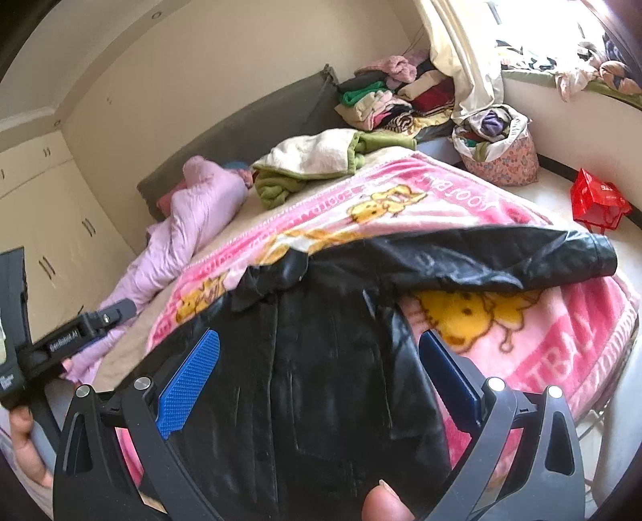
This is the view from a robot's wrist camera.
distance camera the spot at pixel 234,213
(Unit: cm)
=> 129.8 centimeters
Estimate depth: the spot at pixel 489,257. (Unit: cm)
=> 31.8 centimeters
Which of the two, the spot at pixel 497,172 or the spot at pixel 420,118, is further from the camera?
=> The spot at pixel 420,118
